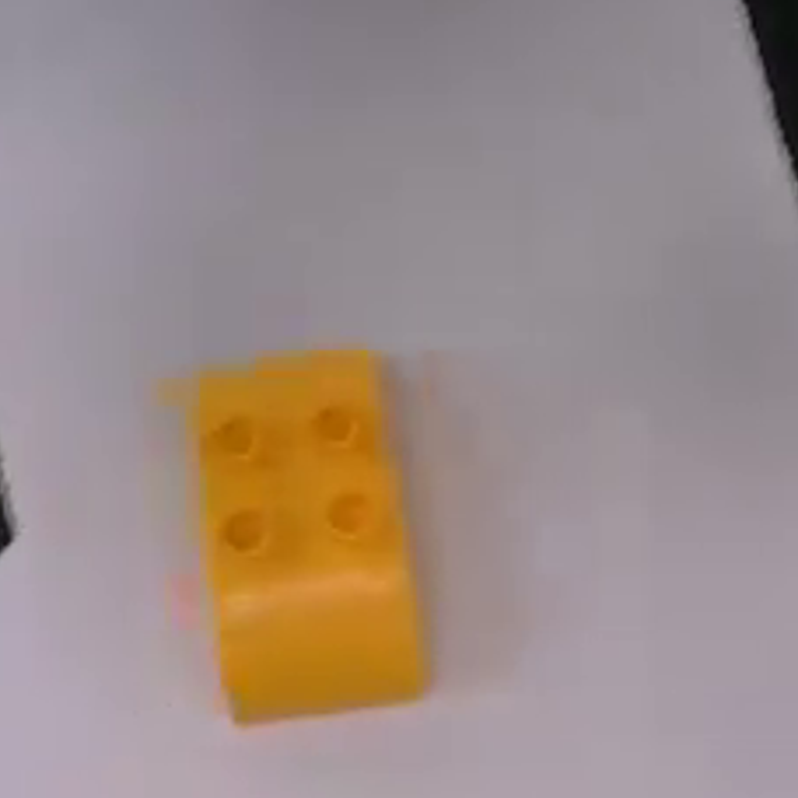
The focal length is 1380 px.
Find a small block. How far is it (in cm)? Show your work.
Location: (313, 533)
Endpoints: (280, 355), (331, 712)
Size in pixels = sqrt((331 - 280)^2 + (712 - 355)^2) = 361 px
Actual size: about 6.0 cm
Distance = focal length * actual size / size in pixels = 1380 * 6.0 / 361 = 22.9 cm
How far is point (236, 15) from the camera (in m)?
0.273
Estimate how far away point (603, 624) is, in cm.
22.7
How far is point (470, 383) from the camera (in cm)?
24.3
